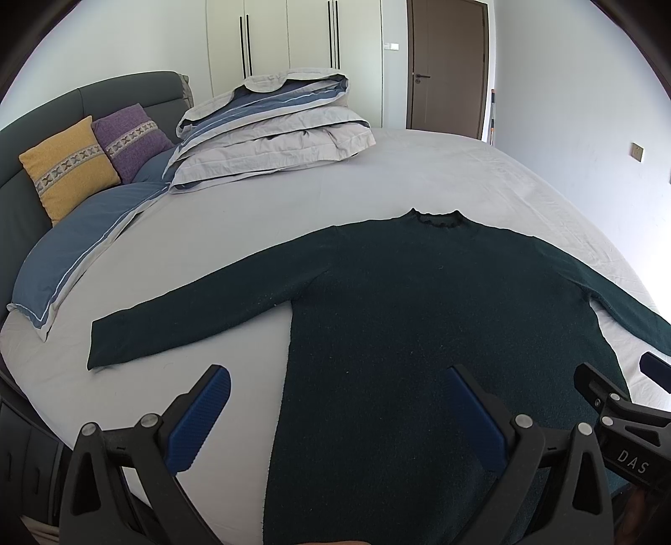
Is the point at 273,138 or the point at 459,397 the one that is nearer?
the point at 459,397

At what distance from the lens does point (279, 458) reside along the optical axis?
0.183m

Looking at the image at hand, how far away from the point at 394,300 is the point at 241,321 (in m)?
0.192

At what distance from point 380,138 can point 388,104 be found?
1.619 m

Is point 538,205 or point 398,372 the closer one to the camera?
point 398,372

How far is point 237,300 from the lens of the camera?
33.0 cm

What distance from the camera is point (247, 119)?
2.202ft

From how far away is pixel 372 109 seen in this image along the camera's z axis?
2.160 m

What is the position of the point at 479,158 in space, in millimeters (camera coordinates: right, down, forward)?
(592, -522, 836)

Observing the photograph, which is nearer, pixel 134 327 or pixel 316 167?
pixel 134 327

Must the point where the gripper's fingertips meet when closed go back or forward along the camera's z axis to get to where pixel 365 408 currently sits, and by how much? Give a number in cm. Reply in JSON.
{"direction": "forward", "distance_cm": 8.3}

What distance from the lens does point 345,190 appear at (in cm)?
58.9

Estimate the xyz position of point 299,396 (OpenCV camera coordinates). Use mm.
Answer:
(-34, 105, 228)

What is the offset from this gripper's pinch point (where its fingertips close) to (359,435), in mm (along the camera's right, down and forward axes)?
(21, 94, 65)

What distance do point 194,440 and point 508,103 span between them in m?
2.697

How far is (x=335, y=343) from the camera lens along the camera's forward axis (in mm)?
268

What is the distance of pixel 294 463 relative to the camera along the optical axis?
17.9cm

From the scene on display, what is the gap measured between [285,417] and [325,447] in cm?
4.7

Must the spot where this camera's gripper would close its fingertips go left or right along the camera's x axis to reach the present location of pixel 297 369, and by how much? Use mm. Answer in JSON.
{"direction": "left", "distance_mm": 37}

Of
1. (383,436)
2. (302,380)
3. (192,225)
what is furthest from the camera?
(192,225)

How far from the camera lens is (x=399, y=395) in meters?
0.220

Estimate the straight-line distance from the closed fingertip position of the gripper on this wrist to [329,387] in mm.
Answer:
120

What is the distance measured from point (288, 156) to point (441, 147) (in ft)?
2.216

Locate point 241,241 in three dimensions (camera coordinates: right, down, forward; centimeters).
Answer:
(-17.1, -8.2, 44.9)

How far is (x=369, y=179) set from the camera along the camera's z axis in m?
0.637

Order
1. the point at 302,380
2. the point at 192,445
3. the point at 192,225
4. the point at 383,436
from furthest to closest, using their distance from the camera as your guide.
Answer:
the point at 192,225 → the point at 302,380 → the point at 383,436 → the point at 192,445

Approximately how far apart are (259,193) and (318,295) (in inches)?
17.05
